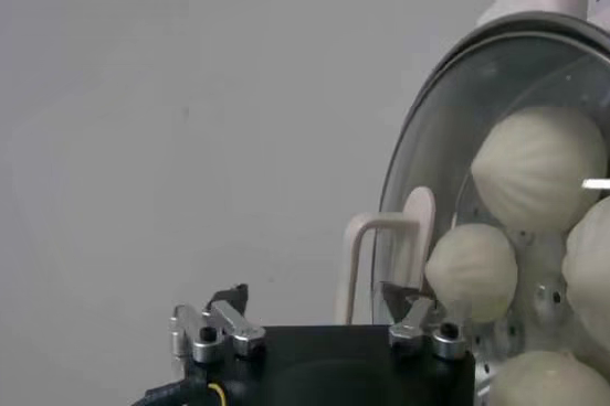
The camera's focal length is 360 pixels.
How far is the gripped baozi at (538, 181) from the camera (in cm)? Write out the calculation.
Actual span ~ 7.3 cm
Opposite edges: (538, 107), (538, 231)
Span in pixels = 231 - 107 = 124 px
Depth = focal length * actual span / span in pixels = 360 * 7.3 / 124 = 21.2 cm
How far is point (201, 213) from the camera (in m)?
0.511
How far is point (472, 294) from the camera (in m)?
0.262
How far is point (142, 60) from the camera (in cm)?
50.0
